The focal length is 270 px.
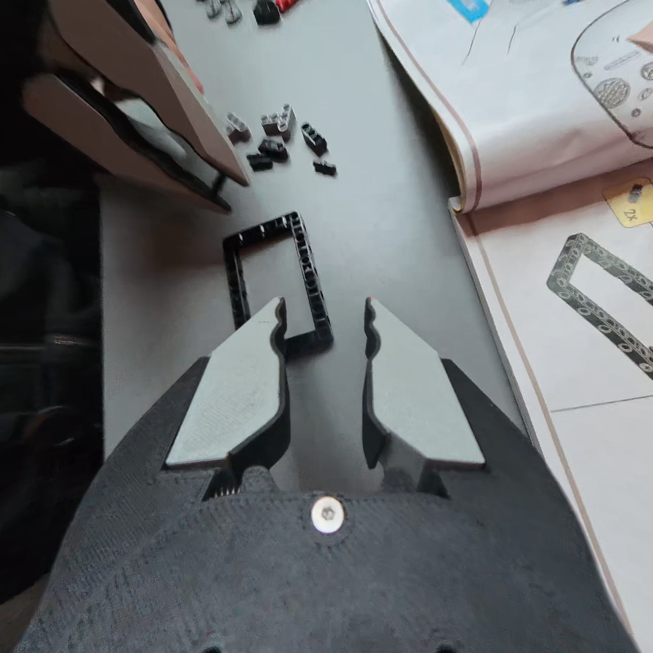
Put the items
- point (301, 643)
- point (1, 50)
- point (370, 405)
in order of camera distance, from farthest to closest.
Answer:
1. point (1, 50)
2. point (370, 405)
3. point (301, 643)

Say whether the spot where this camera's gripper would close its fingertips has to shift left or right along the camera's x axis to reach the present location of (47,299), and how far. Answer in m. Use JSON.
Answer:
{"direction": "left", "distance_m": 0.217}

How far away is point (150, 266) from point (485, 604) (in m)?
0.241

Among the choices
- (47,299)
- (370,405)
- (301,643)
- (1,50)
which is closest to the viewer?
(301,643)

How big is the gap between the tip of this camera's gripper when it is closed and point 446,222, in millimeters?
83

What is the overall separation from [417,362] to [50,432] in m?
0.249

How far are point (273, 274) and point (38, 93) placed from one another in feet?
0.449

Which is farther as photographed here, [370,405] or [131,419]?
[131,419]

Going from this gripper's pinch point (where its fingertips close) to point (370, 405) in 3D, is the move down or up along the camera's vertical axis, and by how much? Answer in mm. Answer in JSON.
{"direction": "down", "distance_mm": 36}

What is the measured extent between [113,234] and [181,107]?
141 millimetres

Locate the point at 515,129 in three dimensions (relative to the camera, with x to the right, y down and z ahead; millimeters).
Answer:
(83, -86, 120)

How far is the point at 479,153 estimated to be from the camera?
122mm

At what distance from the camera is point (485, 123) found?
0.125 meters

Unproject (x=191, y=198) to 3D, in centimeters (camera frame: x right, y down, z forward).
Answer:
(-7.8, -7.4, 15.8)

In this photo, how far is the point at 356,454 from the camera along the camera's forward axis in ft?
0.459

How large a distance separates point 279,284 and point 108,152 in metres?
0.110

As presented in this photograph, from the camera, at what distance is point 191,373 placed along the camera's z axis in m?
0.086

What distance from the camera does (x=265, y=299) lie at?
0.571ft

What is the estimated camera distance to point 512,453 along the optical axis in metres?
0.064

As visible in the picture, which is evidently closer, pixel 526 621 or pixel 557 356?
pixel 526 621

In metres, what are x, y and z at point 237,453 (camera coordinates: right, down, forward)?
(-0.021, 0.030, 0.064)

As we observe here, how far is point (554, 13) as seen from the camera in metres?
0.143

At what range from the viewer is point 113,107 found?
143mm

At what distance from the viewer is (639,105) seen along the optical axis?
0.111 meters

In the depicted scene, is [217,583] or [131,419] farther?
[131,419]

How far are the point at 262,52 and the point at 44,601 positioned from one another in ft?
1.084

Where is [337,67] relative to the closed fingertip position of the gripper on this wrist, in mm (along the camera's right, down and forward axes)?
(9, -180, 53)
